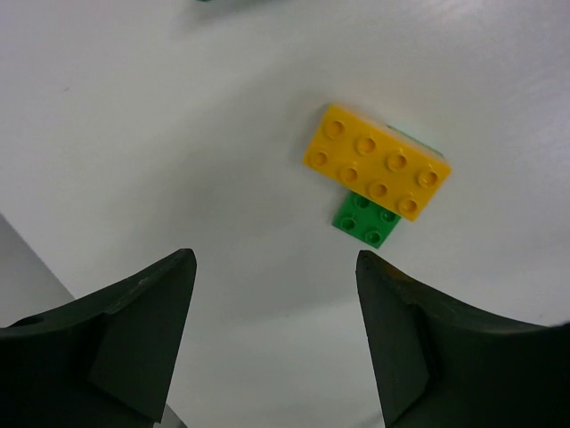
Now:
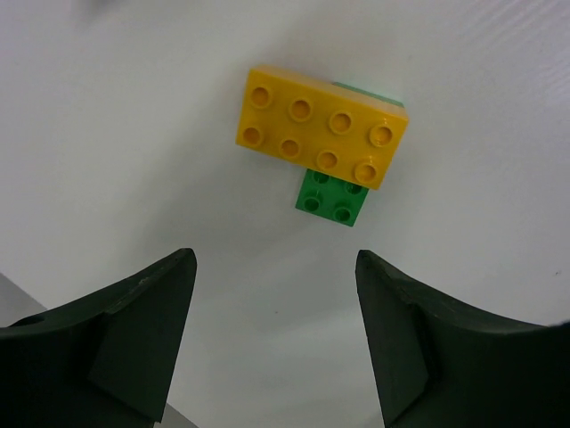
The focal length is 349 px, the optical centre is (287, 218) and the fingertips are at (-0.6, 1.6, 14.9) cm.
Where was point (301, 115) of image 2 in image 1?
[366, 150]
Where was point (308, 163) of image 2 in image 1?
[361, 190]
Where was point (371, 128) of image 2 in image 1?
[421, 171]
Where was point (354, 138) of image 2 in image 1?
[405, 176]
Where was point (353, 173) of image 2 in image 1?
[397, 204]
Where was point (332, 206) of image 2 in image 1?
[365, 228]
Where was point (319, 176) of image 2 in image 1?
[362, 201]
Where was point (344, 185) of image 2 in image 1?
[381, 212]
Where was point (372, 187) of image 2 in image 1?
[409, 219]
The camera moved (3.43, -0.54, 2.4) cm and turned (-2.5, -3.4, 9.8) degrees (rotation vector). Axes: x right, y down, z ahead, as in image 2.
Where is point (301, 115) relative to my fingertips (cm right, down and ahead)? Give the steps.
In image 1: (366, 150)
Lens distortion: small
With the camera's turn undone = (366, 150) rotated by (2.5, 3.4, -9.8) degrees = (374, 118)
Parallax in x = 374 - 301 = 73 px
Pixels from centre = 374 - 287 = 87 px
Depth = (focal length × move right - pixels from centre × move ahead) / parallax = (349 × 3.43 - 87 × 2.4) / 73 = (1197.07 - 208.8) / 73 = 988.27 / 73 = 13.5 cm
Right of the camera = (x - centre x) × depth / focal length = (301 - 287) × 13.5 / 349 = 0.5 cm
Down from the camera = (y - centre y) × depth / focal length = (115 - 218) × 13.5 / 349 = -4.0 cm
Offset = (right, down, depth) - fingertips = (0.5, -4.0, 13.5) - (-0.6, 1.6, 14.9) = (1.1, -5.6, -1.4) cm
Would closing now pinch that exact spot? no
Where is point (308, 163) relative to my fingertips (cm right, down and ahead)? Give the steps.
In image 1: (361, 190)
Lens distortion: small
With the camera's turn undone = (361, 190) rotated by (2.5, 3.4, -9.8) degrees = (376, 160)
Parallax in x = 376 - 308 = 68 px
Pixels from centre = 376 - 287 = 89 px
Depth = (focal length × move right - pixels from centre × move ahead) / parallax = (349 × 3.43 - 89 × 2.4) / 68 = (1197.07 - 213.6) / 68 = 983.47 / 68 = 14.5 cm
Right of the camera = (x - centre x) × depth / focal length = (308 - 287) × 14.5 / 349 = 0.9 cm
Down from the camera = (y - centre y) × depth / focal length = (163 - 218) × 14.5 / 349 = -2.3 cm
Offset = (right, down, depth) - fingertips = (0.9, -2.3, 14.5) - (-0.6, 1.6, 14.9) = (1.5, -3.9, -0.4) cm
Would closing now pinch that exact spot? no
